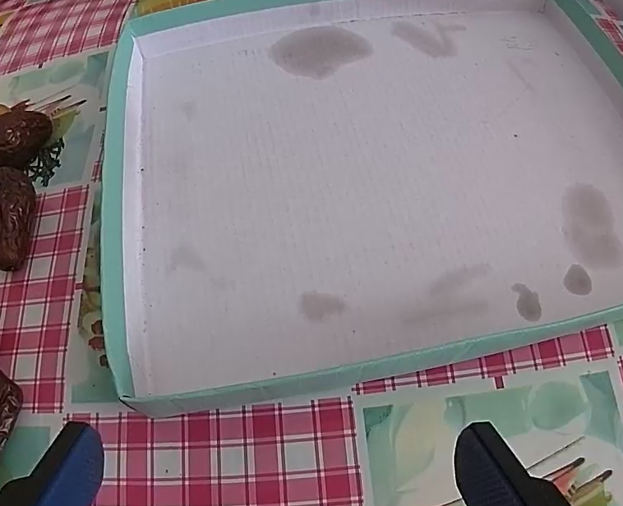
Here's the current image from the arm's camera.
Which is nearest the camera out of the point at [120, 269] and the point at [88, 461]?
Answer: The point at [88, 461].
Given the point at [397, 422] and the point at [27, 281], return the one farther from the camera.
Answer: The point at [27, 281].
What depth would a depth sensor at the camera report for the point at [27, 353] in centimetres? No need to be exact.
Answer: 20 centimetres.
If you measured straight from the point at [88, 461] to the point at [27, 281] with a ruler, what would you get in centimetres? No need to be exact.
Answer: 16 centimetres.
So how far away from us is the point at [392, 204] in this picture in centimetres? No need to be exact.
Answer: 23 centimetres.
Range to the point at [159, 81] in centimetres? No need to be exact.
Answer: 28 centimetres.
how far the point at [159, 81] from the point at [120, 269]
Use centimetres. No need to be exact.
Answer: 14 centimetres.
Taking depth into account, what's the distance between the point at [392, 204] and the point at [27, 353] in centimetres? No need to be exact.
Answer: 18 centimetres.
